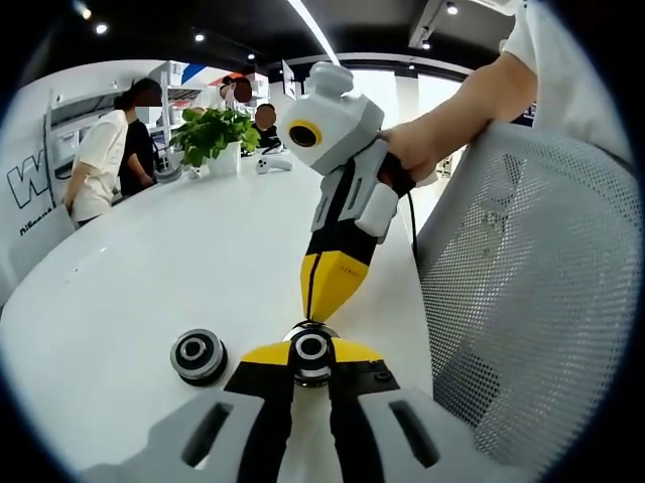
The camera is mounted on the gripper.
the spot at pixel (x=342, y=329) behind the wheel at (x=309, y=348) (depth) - 1.3in
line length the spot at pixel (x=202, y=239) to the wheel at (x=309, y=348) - 10.0in
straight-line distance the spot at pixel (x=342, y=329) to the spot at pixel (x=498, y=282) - 5.6in
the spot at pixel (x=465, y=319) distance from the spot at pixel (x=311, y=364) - 5.5in
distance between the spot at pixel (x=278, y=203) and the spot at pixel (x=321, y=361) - 13.4in
